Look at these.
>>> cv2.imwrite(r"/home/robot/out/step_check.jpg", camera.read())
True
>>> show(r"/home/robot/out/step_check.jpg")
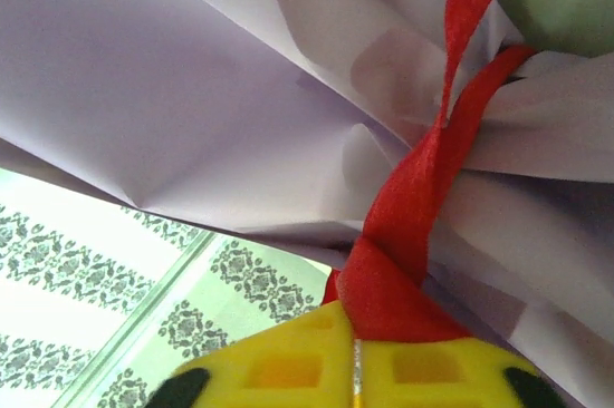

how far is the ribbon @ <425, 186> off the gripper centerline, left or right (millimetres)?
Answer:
12mm to the right to line up with the ribbon @ <425, 186>.
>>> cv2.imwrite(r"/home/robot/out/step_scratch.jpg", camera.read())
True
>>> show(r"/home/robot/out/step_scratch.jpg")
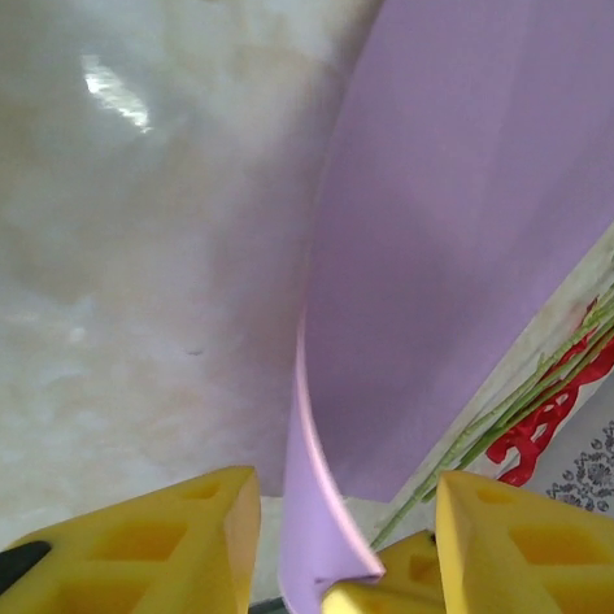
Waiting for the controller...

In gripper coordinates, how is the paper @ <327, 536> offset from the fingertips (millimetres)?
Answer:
I'd say 6mm to the left, 53mm down and 35mm forward.
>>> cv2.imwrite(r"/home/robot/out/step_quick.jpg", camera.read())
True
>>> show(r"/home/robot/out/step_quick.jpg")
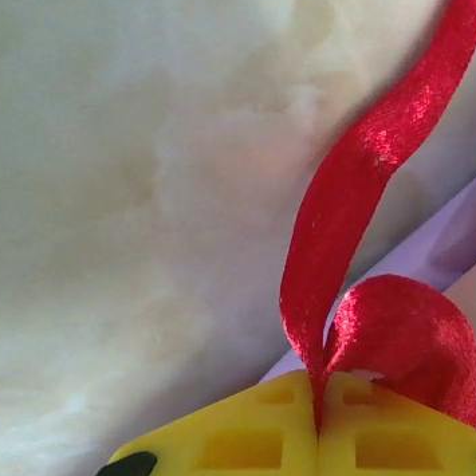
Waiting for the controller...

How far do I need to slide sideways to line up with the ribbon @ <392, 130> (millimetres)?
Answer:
Maybe 13mm to the right.
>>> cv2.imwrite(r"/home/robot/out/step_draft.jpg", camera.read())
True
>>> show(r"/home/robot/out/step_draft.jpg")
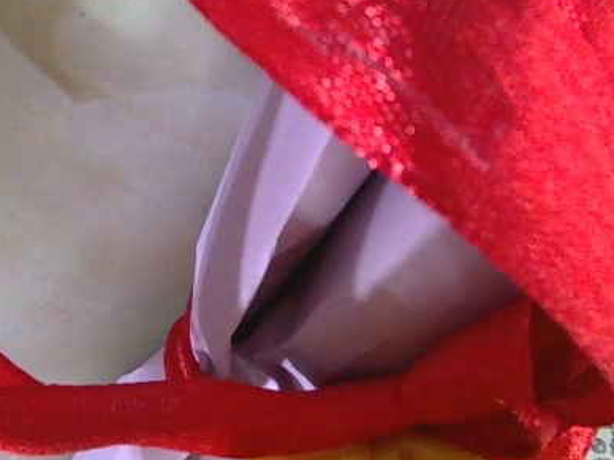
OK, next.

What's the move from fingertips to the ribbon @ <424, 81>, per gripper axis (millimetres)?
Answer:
5mm to the right, 59mm up and 12mm back.
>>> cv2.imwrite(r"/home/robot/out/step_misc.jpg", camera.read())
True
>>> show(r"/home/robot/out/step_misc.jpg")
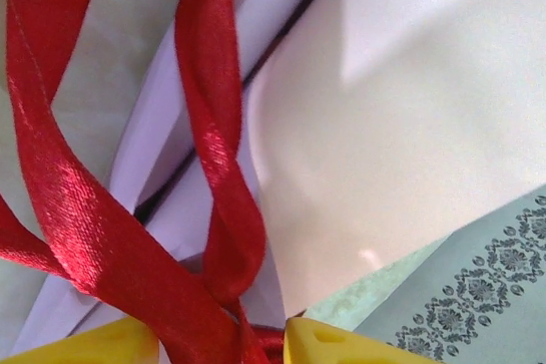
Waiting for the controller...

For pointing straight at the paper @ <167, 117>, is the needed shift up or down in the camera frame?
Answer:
Up, as the camera sees it.
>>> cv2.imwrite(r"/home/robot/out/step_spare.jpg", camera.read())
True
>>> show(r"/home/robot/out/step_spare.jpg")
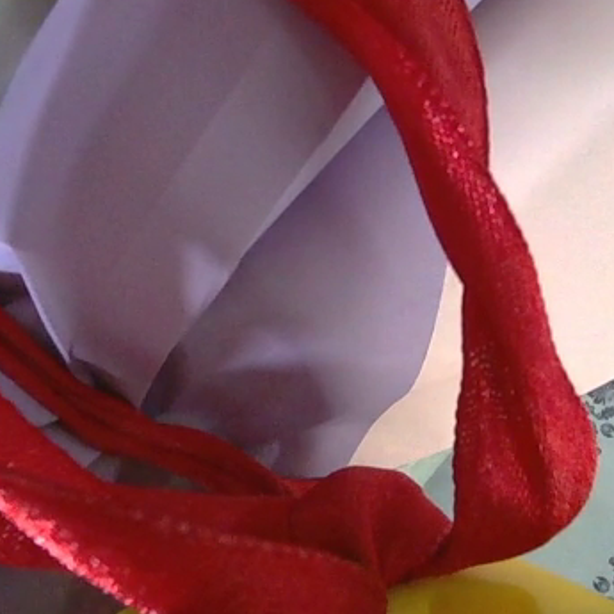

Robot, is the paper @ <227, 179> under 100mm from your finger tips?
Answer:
yes
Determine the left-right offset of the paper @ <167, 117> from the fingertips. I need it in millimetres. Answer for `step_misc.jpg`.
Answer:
13mm to the left, approximately.
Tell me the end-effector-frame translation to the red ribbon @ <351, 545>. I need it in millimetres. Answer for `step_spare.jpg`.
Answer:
To get to the red ribbon @ <351, 545>: 3mm to the left, 16mm up and 15mm back.
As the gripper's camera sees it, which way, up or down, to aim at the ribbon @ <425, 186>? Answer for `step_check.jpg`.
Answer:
Head up to aim at the ribbon @ <425, 186>.
